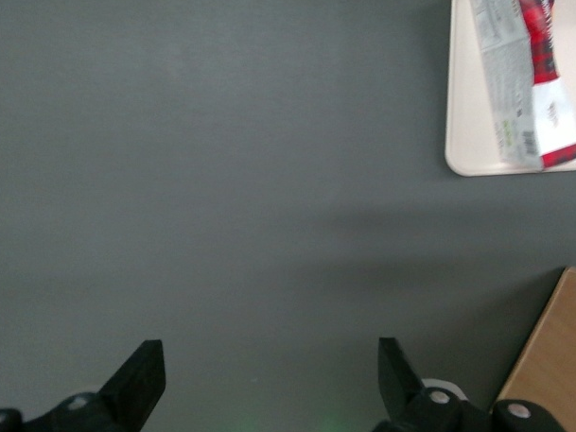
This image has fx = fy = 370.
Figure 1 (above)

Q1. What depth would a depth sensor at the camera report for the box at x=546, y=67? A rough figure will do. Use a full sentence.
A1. From where the picture was taken, the box at x=546, y=67 is about 364 mm away.

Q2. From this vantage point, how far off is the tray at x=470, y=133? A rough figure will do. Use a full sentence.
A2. The range from the camera to the tray at x=470, y=133 is 480 mm.

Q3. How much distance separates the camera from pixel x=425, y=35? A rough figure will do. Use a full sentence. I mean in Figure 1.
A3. Along the camera's viewing axis, pixel x=425, y=35 is 455 mm out.

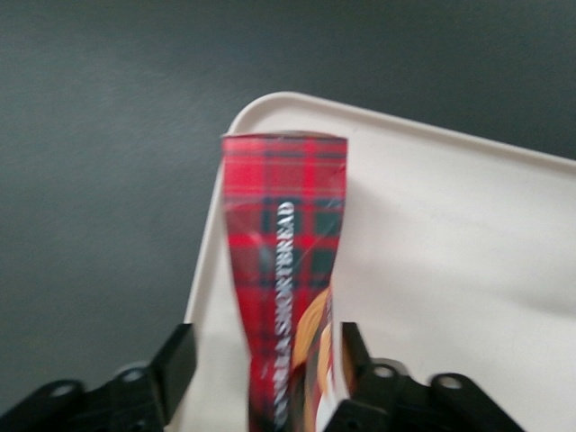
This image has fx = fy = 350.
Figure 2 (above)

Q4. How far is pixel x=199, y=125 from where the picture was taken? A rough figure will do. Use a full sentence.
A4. Seen from the camera, pixel x=199, y=125 lies at a depth of 217 mm.

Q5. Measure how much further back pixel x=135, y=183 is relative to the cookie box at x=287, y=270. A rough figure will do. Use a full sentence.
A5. Along the viewing axis, pixel x=135, y=183 lies beyond the cookie box at x=287, y=270 by 111 mm.

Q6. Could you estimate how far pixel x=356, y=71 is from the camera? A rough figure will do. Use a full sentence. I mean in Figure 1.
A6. In camera coordinates, pixel x=356, y=71 has a depth of 469 mm.

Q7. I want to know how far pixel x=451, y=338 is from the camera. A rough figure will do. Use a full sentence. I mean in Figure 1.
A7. The distance from the camera to pixel x=451, y=338 is 559 mm.

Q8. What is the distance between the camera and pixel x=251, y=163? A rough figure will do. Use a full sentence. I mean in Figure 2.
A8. Relative to the camera, pixel x=251, y=163 sits at a depth of 108 mm.

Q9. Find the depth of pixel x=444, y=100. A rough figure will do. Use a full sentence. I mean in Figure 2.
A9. Pixel x=444, y=100 sits 214 mm from the camera.

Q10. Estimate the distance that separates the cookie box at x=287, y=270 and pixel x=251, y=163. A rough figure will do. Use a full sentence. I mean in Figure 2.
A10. The segment joining the cookie box at x=287, y=270 and pixel x=251, y=163 has a length of 35 mm.

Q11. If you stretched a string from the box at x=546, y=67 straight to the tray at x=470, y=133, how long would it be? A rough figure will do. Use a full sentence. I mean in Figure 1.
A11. The tray at x=470, y=133 lies at a distance from the box at x=546, y=67 of about 124 mm.

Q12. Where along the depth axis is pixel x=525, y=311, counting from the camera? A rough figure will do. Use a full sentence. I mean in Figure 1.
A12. Seen from the camera, pixel x=525, y=311 lies at a depth of 544 mm.

